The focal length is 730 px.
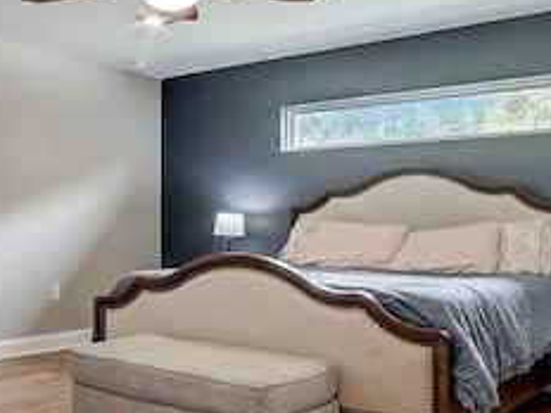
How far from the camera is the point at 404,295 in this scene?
10.5ft

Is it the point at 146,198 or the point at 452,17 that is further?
the point at 146,198

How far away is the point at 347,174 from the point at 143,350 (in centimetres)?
282

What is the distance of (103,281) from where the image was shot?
6.18 metres

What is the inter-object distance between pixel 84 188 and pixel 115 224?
483 millimetres

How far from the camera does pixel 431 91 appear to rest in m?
5.39

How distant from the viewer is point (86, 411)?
10.7 feet

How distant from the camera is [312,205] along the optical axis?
18.9ft

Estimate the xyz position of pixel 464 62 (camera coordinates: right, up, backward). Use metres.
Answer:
(1.26, 0.98, -5.26)

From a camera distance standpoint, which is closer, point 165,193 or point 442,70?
point 442,70

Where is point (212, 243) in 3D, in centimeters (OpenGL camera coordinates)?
(-59, -34, -649)

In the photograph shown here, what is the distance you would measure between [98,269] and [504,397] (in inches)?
143

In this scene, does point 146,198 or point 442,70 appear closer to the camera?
point 442,70

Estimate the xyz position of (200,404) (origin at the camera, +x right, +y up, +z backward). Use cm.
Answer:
(-31, -80, -288)

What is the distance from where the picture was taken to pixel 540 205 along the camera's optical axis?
4892 mm

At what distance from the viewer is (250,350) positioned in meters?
3.41

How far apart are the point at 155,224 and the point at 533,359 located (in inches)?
152

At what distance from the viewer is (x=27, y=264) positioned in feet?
17.9

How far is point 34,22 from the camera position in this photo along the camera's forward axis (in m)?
4.82

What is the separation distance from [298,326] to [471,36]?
2.84m

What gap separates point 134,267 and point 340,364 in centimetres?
367
